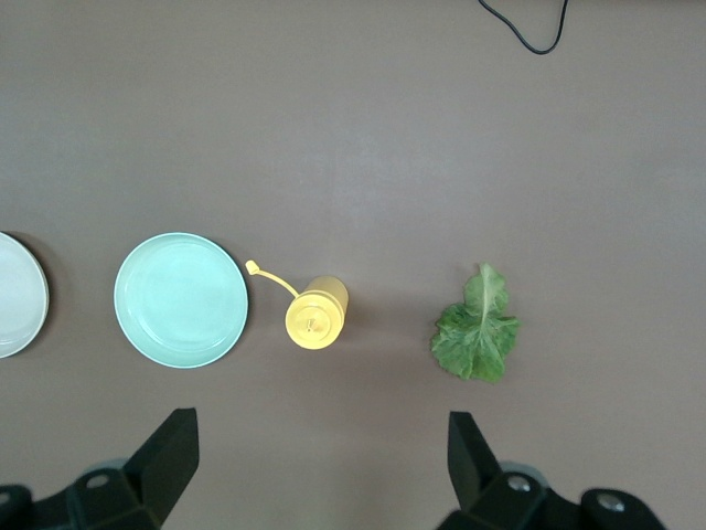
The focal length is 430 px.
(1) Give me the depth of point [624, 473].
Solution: Maybe 0.629 m.
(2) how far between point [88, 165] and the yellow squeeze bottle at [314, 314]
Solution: Looks like 0.441 m.
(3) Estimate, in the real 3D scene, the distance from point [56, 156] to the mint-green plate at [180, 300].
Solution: approx 0.282 m
